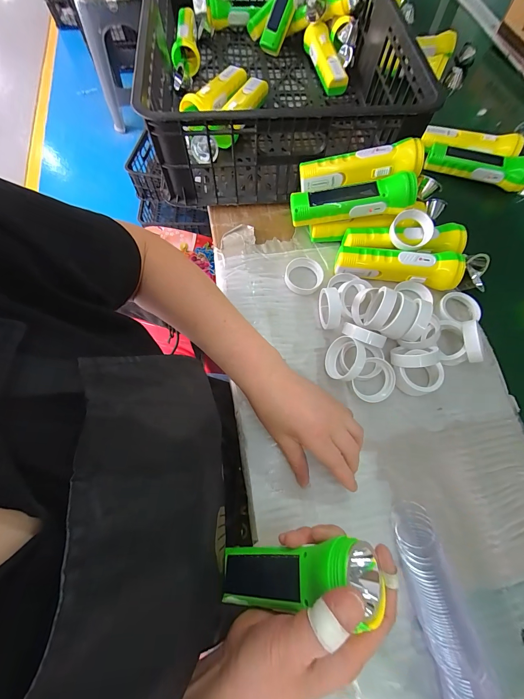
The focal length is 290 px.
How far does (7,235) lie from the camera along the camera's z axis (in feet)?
0.494

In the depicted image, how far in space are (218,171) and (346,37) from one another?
1.078 feet

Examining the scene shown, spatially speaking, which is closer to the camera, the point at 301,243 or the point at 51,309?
the point at 51,309

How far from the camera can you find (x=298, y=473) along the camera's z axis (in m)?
0.317

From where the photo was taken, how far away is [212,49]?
1.914 ft

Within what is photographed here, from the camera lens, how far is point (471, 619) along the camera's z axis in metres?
0.268

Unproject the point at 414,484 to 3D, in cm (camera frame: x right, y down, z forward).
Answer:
(16.7, 14.7, 32.2)

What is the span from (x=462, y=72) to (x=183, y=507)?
2.626 feet

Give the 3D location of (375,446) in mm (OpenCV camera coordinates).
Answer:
(131, 112, 339)

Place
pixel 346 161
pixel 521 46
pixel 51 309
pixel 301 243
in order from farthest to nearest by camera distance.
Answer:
pixel 521 46
pixel 301 243
pixel 346 161
pixel 51 309

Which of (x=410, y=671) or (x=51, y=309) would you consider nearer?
(x=51, y=309)

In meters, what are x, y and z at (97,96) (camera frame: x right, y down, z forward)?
(-0.790, -1.216, 1.416)

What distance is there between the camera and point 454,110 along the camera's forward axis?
26.86 inches

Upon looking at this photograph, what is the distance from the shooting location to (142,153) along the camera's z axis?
1.190m

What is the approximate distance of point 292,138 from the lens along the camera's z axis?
1.689 ft

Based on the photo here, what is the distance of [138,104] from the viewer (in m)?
0.337

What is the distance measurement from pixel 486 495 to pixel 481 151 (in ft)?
1.606

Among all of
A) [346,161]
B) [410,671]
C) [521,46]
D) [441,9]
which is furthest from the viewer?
[441,9]

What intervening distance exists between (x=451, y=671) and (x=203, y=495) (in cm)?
26.0

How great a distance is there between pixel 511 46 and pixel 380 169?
1.553ft

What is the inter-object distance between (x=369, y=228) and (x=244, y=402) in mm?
285

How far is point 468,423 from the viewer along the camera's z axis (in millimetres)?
337

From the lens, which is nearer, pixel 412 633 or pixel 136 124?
pixel 412 633
